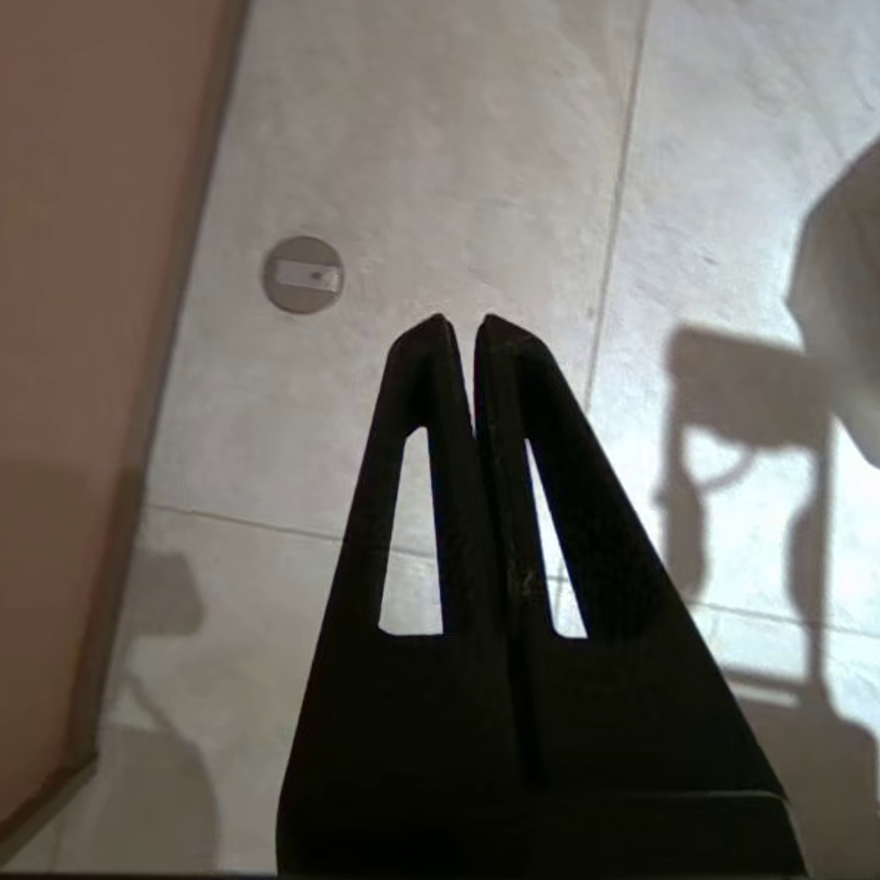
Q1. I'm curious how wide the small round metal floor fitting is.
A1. ~5.9 centimeters.

